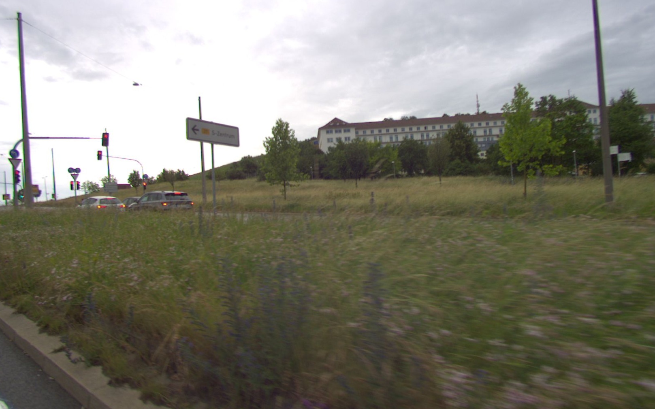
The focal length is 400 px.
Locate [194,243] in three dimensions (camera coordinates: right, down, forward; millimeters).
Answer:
(-2419, 681, 7260)

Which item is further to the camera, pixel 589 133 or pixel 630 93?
pixel 630 93

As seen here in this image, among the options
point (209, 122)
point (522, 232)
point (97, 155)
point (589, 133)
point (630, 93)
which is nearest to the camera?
point (522, 232)

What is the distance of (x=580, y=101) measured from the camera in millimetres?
54490

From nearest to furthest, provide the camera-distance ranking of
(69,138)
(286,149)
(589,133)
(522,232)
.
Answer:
(522,232) < (69,138) < (286,149) < (589,133)

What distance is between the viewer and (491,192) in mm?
29069

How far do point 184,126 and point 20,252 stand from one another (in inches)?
185

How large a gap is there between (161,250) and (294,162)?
32789 mm

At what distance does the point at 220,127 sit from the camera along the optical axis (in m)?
11.6

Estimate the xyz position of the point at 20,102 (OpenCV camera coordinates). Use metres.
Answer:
(-18.13, -5.86, 23.15)

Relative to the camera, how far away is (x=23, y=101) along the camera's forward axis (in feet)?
76.0

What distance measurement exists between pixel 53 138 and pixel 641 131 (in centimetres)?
6112

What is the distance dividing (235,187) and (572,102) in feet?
178

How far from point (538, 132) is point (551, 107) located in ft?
124

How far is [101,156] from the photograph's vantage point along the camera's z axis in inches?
1749

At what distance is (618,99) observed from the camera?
185 feet

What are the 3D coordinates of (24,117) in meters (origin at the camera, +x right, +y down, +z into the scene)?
(-17.87, -5.00, 23.16)

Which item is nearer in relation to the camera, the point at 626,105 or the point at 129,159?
the point at 129,159

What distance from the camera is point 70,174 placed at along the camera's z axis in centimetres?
3909

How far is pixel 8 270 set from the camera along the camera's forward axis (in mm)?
6494

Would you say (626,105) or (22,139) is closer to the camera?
(22,139)

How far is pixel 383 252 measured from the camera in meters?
5.54

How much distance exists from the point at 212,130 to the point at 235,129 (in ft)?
2.94
